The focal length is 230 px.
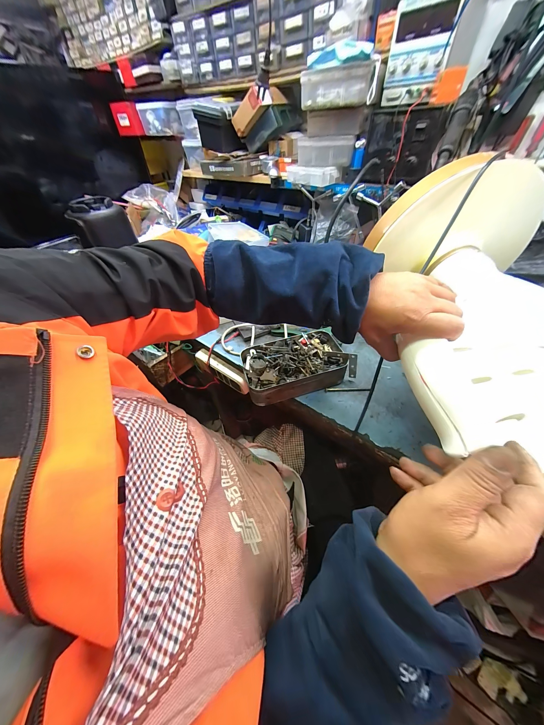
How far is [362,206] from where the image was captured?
0.682m

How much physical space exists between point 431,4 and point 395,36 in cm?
8.2

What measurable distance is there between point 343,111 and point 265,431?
2.786 ft

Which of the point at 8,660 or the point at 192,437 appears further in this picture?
the point at 192,437

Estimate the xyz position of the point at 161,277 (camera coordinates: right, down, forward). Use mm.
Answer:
(-132, -103, 274)

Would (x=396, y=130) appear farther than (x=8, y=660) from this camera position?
Yes

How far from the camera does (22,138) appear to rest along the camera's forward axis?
1.513 metres

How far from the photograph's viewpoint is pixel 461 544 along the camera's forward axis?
0.516 ft

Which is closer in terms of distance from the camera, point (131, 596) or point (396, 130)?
point (131, 596)

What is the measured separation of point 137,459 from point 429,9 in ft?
3.024

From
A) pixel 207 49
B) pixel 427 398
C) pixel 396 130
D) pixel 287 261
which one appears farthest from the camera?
pixel 207 49

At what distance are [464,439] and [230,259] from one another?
32.8 centimetres

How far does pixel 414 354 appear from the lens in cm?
26.0

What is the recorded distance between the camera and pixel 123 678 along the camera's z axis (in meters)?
0.123

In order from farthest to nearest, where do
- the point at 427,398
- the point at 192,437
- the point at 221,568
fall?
the point at 192,437
the point at 427,398
the point at 221,568

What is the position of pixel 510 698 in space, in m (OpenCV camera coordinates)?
(0.681, 0.959, 0.650)

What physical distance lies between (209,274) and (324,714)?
422mm

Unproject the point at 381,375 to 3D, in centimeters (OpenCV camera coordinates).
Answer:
(23.7, 2.8, 49.4)

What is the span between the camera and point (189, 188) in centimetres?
129.2

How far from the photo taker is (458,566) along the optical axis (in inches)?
6.15

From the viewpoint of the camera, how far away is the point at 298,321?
0.317 meters

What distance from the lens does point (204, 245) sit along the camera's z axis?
320mm

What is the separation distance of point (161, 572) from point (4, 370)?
6.87 inches
